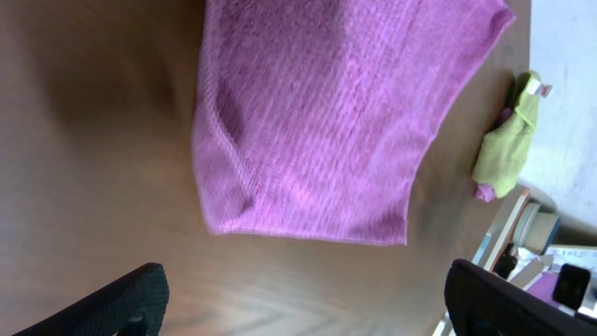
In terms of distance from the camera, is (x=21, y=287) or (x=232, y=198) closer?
(x=21, y=287)

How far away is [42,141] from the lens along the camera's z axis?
0.120 metres

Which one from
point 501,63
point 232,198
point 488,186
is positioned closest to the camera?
point 232,198

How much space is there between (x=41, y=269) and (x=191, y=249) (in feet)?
0.237

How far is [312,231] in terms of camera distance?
0.851ft

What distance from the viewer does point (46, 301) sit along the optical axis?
142 mm

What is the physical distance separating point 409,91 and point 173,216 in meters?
0.240

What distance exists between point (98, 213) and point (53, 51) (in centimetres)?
7.2

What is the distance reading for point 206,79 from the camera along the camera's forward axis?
0.153 meters

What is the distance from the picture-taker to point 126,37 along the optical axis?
0.127 m

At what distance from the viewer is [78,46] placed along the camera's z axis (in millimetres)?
118

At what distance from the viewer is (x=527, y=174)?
0.985 meters

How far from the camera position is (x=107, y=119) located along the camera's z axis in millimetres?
133

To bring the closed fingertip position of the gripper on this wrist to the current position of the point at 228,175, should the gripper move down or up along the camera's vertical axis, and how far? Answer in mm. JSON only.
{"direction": "up", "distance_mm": 29}

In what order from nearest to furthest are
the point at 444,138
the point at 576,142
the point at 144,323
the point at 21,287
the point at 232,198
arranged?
1. the point at 144,323
2. the point at 21,287
3. the point at 232,198
4. the point at 444,138
5. the point at 576,142

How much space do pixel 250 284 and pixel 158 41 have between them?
18.1 centimetres

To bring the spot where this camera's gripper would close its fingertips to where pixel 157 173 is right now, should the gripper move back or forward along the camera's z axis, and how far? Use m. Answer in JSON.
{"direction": "forward", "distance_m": 0.061}

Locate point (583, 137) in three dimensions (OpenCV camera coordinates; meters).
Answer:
(0.651, -0.071, 0.691)

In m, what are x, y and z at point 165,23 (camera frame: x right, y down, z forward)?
(-0.061, -0.065, 0.135)

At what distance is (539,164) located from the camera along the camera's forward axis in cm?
89.3

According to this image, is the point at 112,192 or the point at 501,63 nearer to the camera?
the point at 112,192

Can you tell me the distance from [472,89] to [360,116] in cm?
24.4

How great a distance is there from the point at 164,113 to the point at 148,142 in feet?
0.053

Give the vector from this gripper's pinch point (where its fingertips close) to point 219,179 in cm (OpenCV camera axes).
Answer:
(-4.5, -2.7, 7.8)

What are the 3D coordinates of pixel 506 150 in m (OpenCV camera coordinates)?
(0.356, -0.031, 0.519)

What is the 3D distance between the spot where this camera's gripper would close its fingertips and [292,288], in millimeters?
200

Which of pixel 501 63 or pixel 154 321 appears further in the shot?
pixel 501 63
